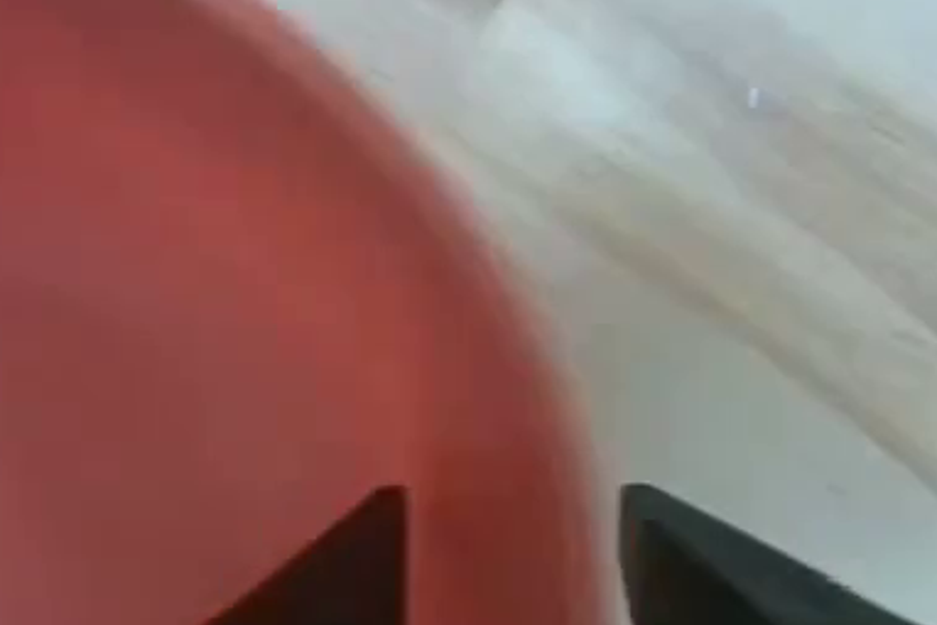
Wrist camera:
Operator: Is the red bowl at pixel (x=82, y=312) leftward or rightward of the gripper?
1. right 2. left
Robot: 2.
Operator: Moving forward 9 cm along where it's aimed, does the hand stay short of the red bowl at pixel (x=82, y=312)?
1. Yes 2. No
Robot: 2.
